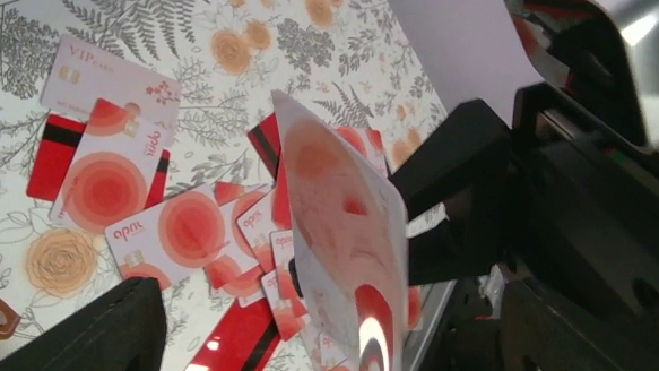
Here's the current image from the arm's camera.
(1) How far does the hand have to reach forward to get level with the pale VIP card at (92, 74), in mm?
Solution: The pale VIP card at (92, 74) lies ahead of the gripper tips, along the gripper axis, by 239 mm.
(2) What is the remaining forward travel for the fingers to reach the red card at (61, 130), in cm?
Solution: The forward offset of the red card at (61, 130) from the gripper's fingertips along the approach axis is 20.2 cm.
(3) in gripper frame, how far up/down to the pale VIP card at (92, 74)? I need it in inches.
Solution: The gripper's vertical error to the pale VIP card at (92, 74), expressed in its own frame, is 1.4 in down.
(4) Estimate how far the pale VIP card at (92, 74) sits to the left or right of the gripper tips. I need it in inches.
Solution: Seen from the wrist camera, the pale VIP card at (92, 74) is offset from the fingertips by 6.4 in to the left.
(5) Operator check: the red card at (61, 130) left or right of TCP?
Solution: The red card at (61, 130) is positioned to the gripper's left.
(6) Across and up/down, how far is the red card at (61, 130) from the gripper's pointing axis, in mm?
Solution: The in-plane displacement from the gripper axis to the red card at (61, 130) amounts to 170 mm to the left and 60 mm down.
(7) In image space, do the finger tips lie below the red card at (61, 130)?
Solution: Yes.
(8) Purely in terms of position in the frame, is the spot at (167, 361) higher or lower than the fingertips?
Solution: The spot at (167, 361) is lower in the frame.
